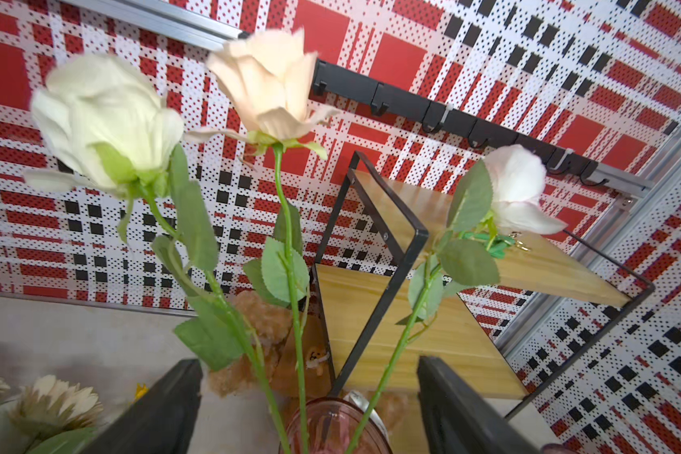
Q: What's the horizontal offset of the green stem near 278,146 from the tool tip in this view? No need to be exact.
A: It comes to 2 centimetres left.
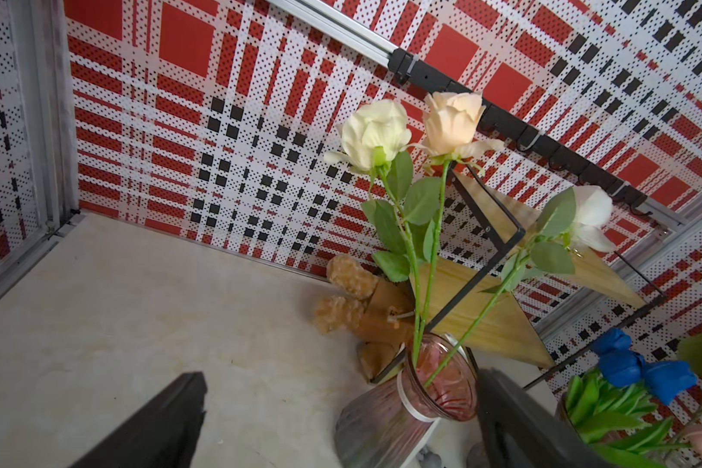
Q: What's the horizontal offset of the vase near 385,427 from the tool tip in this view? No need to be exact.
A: It comes to 6 centimetres right.
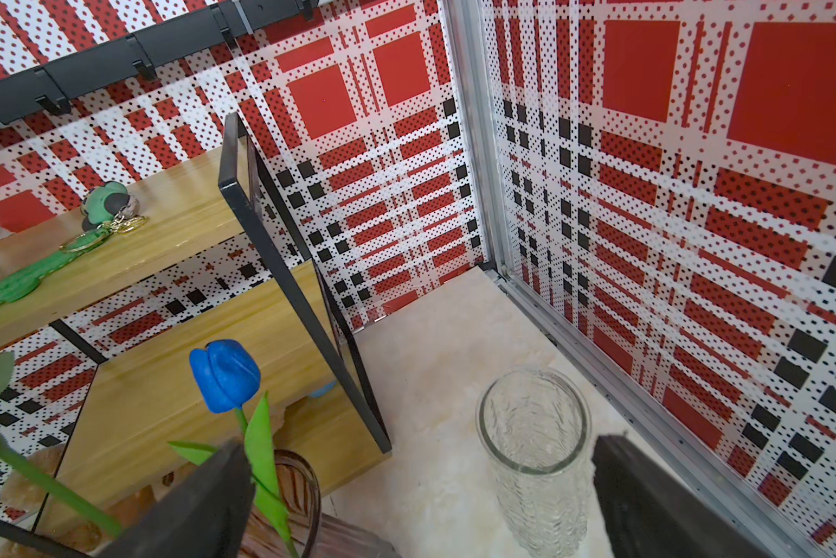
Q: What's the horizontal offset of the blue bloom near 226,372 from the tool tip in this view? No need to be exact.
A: It comes to 12 centimetres left.
